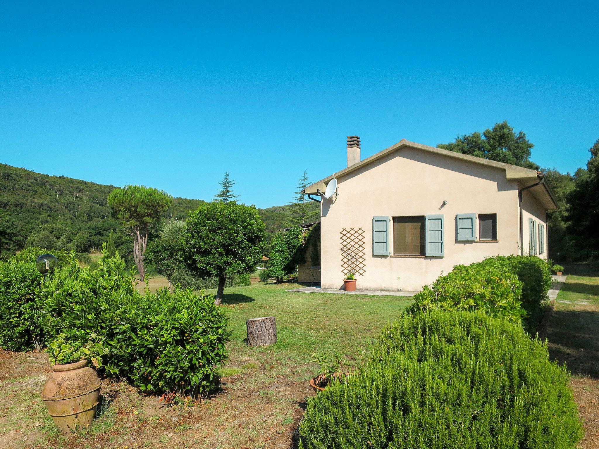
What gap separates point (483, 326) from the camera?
3.21 metres

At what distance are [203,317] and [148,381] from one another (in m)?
1.23

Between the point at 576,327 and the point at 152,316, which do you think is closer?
the point at 152,316

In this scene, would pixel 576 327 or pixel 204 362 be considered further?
pixel 576 327

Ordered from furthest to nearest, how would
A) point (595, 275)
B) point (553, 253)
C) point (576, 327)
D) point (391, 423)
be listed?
1. point (553, 253)
2. point (595, 275)
3. point (576, 327)
4. point (391, 423)

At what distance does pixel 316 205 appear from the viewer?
51844 mm

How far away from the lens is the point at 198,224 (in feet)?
34.1

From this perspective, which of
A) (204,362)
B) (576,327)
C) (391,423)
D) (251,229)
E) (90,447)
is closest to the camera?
(391,423)

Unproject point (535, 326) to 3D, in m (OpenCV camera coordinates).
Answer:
(3.99, 1.72, 6.54)

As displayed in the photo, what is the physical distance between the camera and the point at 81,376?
3.56 m

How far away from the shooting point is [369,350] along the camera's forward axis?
3135mm

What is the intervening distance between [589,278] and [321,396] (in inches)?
805

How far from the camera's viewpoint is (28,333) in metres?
6.39

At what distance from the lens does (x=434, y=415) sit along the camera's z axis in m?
2.11

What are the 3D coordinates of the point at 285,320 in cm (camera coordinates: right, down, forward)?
(-30, 211, 848)

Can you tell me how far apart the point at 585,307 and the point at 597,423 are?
24.6 ft

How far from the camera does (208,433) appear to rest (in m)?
3.46

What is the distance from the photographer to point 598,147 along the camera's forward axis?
30609 mm

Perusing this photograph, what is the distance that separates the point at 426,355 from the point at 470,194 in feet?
34.1

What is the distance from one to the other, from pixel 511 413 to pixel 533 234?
48.5 feet

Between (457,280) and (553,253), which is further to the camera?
(553,253)

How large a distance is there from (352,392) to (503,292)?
3065mm

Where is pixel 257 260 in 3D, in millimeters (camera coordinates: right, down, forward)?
(-1165, 995, 10641)
